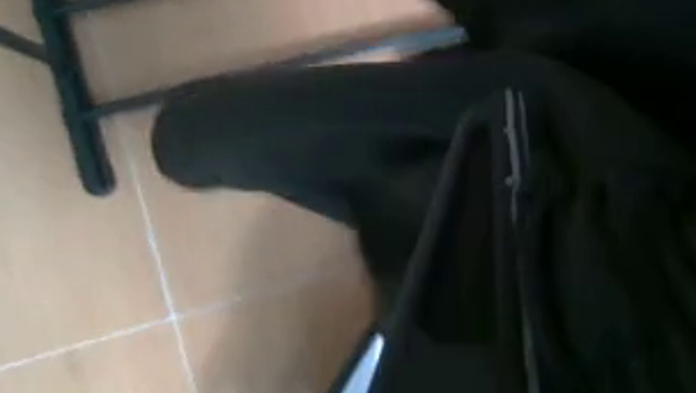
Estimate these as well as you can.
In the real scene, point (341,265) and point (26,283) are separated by 45 centimetres, point to point.
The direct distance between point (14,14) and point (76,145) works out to 22 centimetres.
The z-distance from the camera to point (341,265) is 123 centimetres.
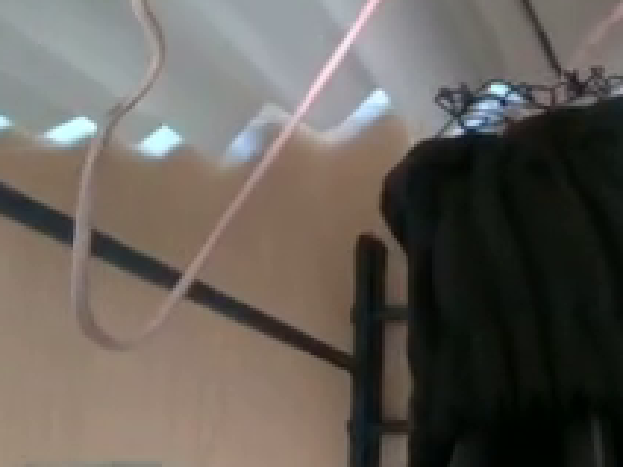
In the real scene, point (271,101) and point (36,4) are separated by 33 centimetres, point to point.
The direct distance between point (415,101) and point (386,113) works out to 14 centimetres.
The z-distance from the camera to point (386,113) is 145 centimetres.
